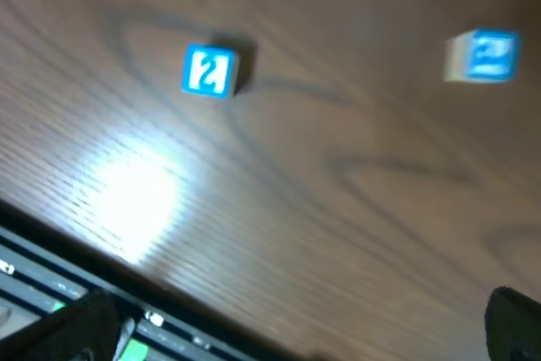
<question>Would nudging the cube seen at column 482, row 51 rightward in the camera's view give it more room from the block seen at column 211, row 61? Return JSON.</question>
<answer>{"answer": "yes"}</answer>
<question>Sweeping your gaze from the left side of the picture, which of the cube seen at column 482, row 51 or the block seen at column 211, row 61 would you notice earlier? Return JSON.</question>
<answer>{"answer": "the block"}</answer>
